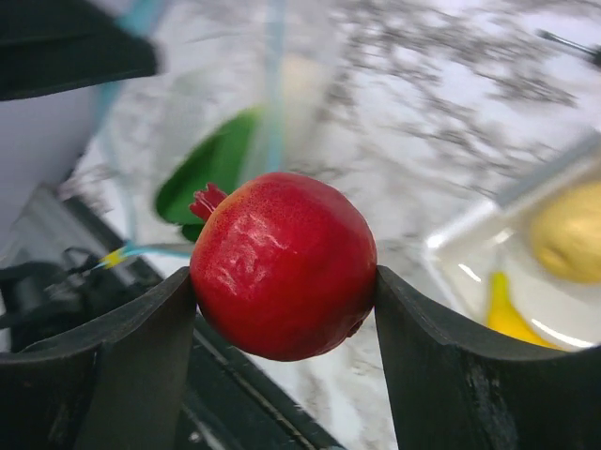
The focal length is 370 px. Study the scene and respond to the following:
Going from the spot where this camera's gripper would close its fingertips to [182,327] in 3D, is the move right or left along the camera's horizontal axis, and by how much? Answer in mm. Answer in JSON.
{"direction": "left", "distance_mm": 35}

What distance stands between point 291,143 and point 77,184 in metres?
0.365

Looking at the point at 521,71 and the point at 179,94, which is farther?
the point at 179,94

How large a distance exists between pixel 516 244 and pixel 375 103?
201 millimetres

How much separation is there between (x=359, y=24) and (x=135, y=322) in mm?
439

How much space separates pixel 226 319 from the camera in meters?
0.121

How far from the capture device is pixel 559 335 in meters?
0.293

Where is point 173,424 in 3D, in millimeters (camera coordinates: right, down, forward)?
(-41, 62, 115)

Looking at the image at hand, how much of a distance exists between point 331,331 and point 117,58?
178mm

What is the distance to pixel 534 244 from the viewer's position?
0.921 ft

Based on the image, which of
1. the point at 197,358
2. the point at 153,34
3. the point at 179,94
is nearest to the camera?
the point at 197,358

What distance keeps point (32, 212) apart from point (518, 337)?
2.286 ft

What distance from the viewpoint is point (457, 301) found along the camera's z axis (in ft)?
0.851

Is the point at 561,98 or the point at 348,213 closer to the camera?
the point at 348,213

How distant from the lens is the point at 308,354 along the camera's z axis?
128mm

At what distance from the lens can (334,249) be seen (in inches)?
4.72

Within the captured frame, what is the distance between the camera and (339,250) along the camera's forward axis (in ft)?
0.397

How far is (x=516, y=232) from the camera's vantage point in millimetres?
318

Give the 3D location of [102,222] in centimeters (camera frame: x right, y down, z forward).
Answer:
(-28.9, -0.6, 52.9)

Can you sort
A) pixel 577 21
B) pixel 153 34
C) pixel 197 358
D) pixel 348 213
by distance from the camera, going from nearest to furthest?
pixel 348 213
pixel 577 21
pixel 197 358
pixel 153 34

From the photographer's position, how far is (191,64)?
0.522m

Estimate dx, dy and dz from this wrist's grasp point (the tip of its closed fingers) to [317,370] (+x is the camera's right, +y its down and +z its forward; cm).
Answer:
(2.1, 12.4, 21.8)

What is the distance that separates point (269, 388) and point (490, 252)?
0.838 feet

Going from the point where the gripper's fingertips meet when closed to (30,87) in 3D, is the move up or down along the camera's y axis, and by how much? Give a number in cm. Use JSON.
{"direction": "up", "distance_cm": 8.7}

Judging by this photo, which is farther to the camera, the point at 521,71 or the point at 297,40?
the point at 297,40

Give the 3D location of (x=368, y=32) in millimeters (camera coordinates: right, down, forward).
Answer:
(75, -224, 420)

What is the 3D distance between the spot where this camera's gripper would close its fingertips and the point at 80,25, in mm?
159
